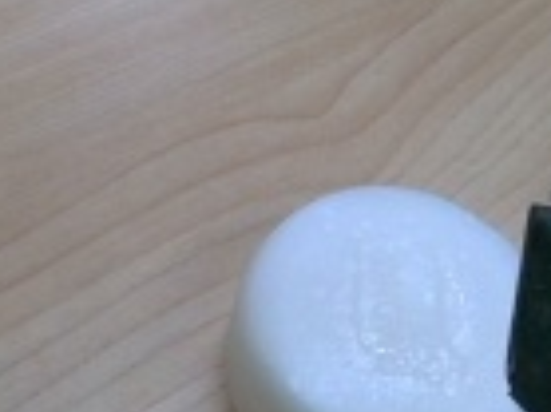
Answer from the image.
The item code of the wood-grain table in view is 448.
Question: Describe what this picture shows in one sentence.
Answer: A smooth white rounded object with a shiny top sits on a light wood-grain surface, with a dark piece poking in at the right edge.

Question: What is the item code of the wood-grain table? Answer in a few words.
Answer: Item code 448

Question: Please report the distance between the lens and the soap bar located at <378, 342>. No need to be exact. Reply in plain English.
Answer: In camera coordinates, the soap bar located at <378, 342> has a depth of 17 cm.

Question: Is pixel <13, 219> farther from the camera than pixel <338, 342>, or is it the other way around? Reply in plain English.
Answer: For pixel <13, 219> versus pixel <338, 342>, the deeper object is pixel <13, 219>.

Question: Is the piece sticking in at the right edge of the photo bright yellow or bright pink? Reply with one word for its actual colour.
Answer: Black

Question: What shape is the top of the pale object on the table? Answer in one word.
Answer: Round

